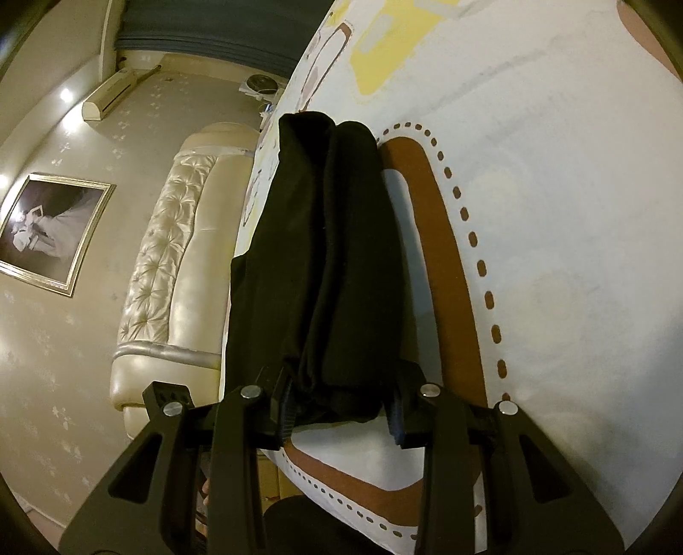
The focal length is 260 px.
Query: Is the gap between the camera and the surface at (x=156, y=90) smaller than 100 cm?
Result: nope
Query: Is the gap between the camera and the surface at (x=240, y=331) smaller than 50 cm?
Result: yep
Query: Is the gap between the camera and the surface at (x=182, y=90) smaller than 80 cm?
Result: nope
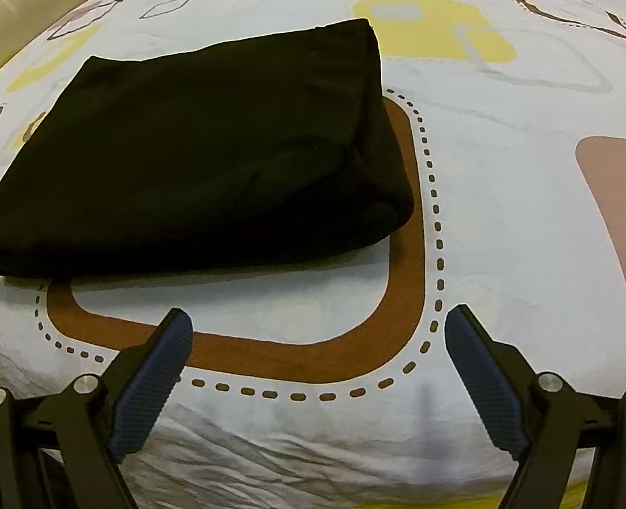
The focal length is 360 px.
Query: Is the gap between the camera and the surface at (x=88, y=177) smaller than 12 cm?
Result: nope
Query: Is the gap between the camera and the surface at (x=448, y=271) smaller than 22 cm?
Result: yep
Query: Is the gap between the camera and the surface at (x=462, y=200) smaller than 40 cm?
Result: yep
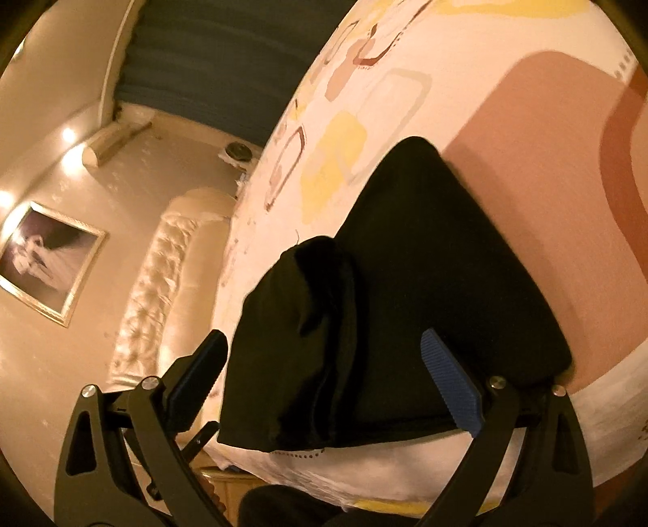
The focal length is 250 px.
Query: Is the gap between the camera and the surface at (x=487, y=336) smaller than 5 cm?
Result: nope
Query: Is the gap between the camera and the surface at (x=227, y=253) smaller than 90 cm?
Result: nope
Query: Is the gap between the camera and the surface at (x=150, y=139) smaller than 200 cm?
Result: nope
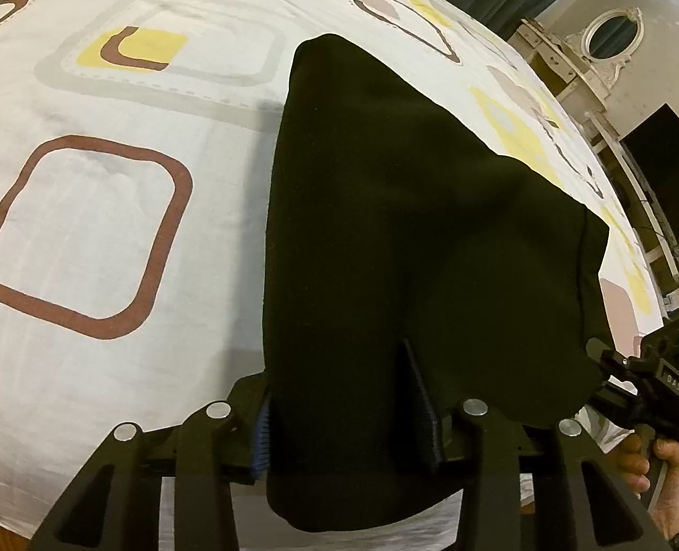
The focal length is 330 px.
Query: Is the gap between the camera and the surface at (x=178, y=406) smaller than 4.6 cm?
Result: nope
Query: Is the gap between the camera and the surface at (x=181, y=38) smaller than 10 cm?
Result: nope
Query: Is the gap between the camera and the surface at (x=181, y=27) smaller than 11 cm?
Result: nope
